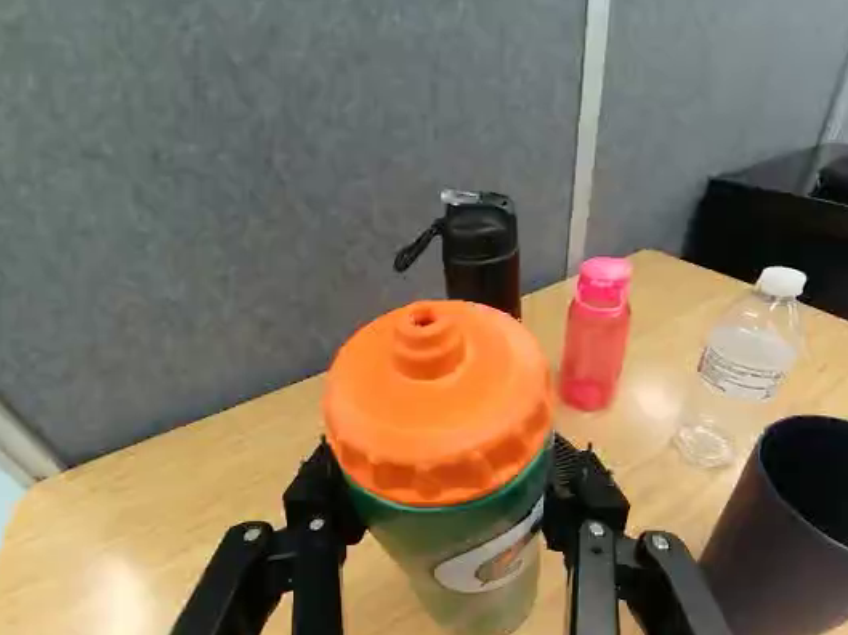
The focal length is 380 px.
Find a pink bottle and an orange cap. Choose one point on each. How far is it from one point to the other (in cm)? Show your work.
Pink bottle: pixel (598, 310), depth ≈ 38.0 cm
Orange cap: pixel (438, 390), depth ≈ 9.6 cm
Offset across the image ≈ 15.8 cm
Depth offset = 38.0 - 9.6 = 28.4 cm
Straight-line distance = sqrt(offset across the image^2 + depth offset^2) = sqrt(15.8^2 + 28.4^2) = 32.5 cm
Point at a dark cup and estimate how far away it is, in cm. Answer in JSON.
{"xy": [837, 515], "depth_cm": 23.4}
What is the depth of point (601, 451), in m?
0.415
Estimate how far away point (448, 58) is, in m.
0.471
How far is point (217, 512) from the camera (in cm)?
39.9
